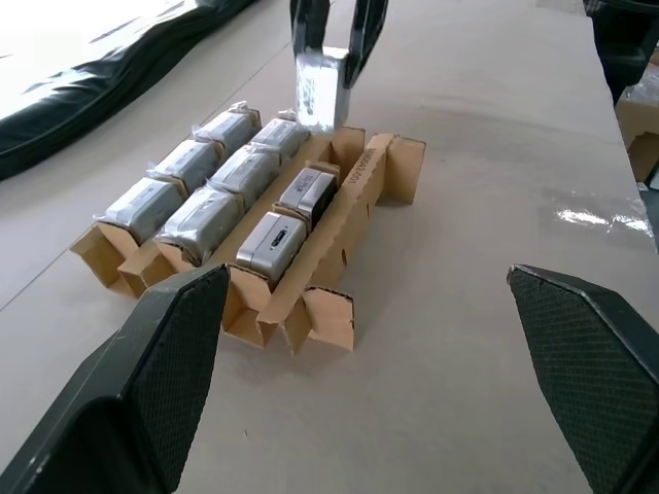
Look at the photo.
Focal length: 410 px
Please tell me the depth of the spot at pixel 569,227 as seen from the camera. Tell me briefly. The camera is 10.6 inches from the spot at pixel 569,227.
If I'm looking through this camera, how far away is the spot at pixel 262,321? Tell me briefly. It's roughly 7.4 inches from the lens.
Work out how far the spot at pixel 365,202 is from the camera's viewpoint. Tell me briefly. I'd say 10.1 inches.
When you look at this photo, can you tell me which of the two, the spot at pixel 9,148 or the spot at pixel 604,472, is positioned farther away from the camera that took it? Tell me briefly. The spot at pixel 9,148 is farther.
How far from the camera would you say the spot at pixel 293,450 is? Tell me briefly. Around 7.0 inches.
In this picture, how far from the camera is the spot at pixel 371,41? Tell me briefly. Depth: 8.3 inches.
